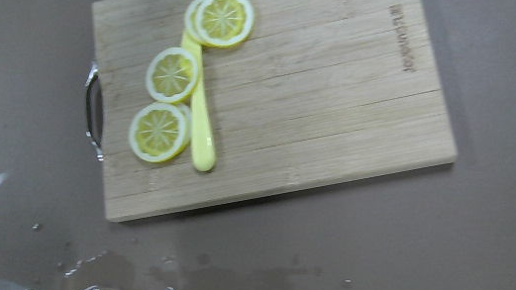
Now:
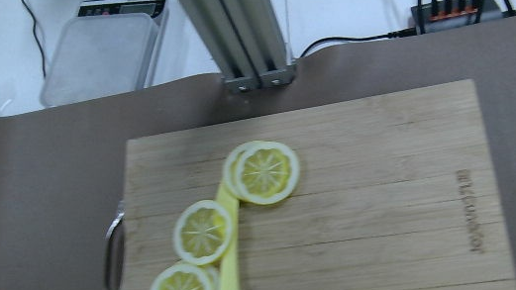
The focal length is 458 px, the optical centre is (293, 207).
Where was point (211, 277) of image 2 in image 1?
[183, 112]
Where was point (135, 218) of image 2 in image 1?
[108, 71]
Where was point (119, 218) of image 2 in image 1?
[93, 74]
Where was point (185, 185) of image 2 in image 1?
[152, 38]
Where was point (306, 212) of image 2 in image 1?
[263, 51]
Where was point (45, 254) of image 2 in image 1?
[27, 115]
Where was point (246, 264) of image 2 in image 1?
[213, 100]
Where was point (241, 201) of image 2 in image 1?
[203, 46]
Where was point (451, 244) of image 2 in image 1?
[386, 67]
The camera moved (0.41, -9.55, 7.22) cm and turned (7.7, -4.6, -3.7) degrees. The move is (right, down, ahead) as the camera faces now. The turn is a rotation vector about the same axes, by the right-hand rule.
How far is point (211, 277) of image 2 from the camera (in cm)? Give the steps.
Same point in image 1: (183, 112)
Lens distortion: small
With the camera's turn undone = (183, 112) rotated by (-7.7, 4.6, 3.7) degrees = (227, 170)
Parallax in y = 170 - 277 = -107 px
Pixels from centre = 170 - 207 = -37 px
Depth = (focal length * move down - pixels from centre * move ahead) / parallax = (458 * (-9.55) - (-37) * 7.22) / (-107) = (-4373.9 - (-267.14)) / (-107) = -4106.76 / (-107) = 38.4 cm
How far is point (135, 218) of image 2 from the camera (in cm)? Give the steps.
Same point in image 1: (108, 71)
Lens distortion: small
With the camera's turn undone = (108, 71) rotated by (-7.7, 4.6, 3.7) degrees = (161, 129)
Parallax in y = 129 - 218 = -89 px
Pixels from centre = 129 - 207 = -78 px
Depth = (focal length * move down - pixels from centre * move ahead) / parallax = (458 * (-9.55) - (-78) * 7.22) / (-89) = (-4373.9 - (-563.16)) / (-89) = -3810.74 / (-89) = 42.8 cm
